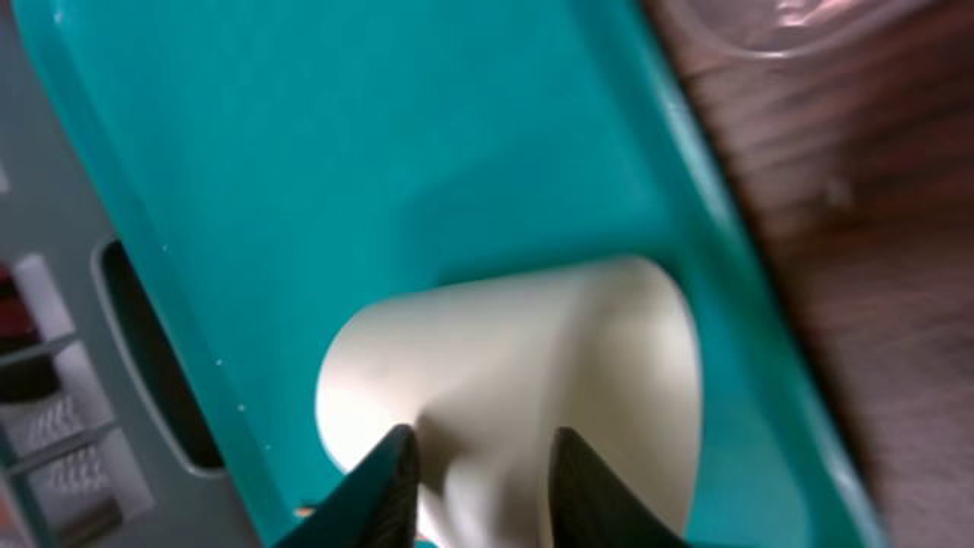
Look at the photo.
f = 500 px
To be level with the white cup at (495, 360), the gripper must still advance 8mm.
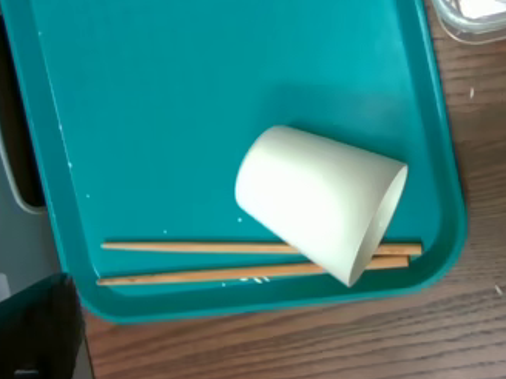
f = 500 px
To be level with the white cup at (320, 188), the gripper must still advance 157mm.
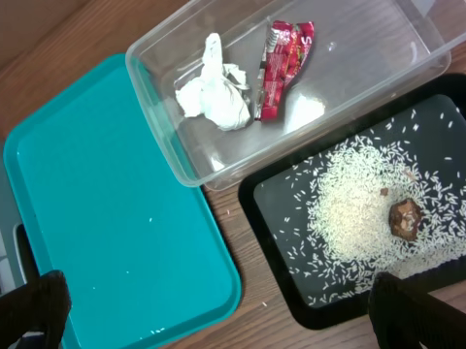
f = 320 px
To be level with the black tray at (460, 90), the gripper must still advance 267mm.
